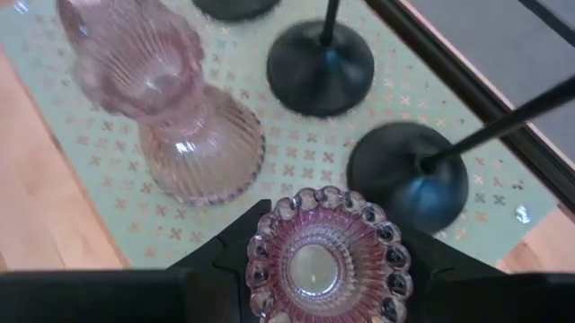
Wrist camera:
Depth-wise, of the green tray at pixel (90, 153) and the spot at (557, 235), the nearer is the green tray at pixel (90, 153).
Between the spot at (214, 44) and the spot at (342, 293), the nearer to the camera turns out to be the spot at (342, 293).
Relative to the spot at (526, 191), the spot at (527, 266) is further back by 12.0 centimetres.
The spot at (518, 57) appears at a camera distance of 136.9 centimetres.
Relative to the camera, the black holder at pixel (409, 176) sits at a depth of 15.6 centimetres.
The distance between the lens and the spot at (504, 160) is 17.9 centimetres.
A string stretched from the green tray at pixel (90, 153) to the black holder at pixel (409, 176) would measure 18.2 centimetres.
